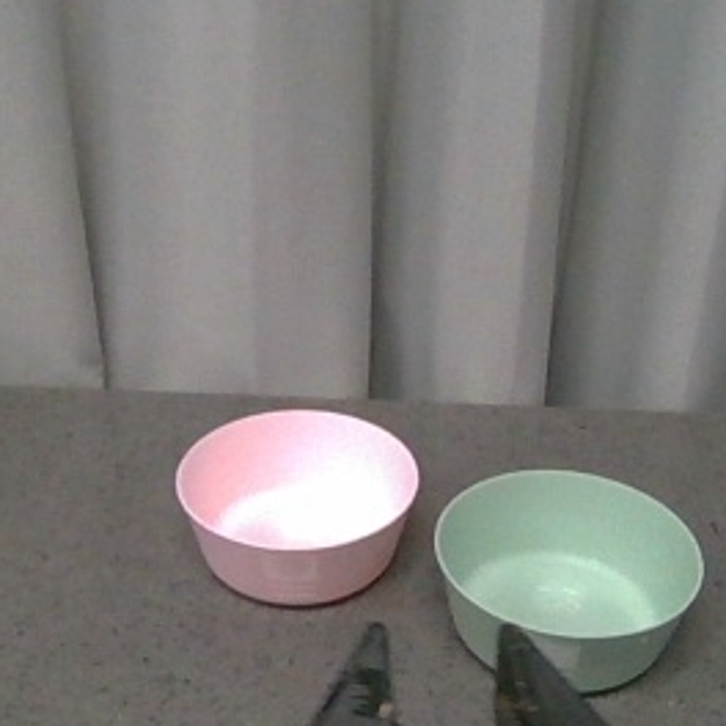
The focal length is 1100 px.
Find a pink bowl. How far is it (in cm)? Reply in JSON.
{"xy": [298, 501], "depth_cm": 59.9}
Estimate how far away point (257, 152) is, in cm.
61.6
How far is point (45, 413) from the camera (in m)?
0.691
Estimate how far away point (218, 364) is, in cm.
70.7
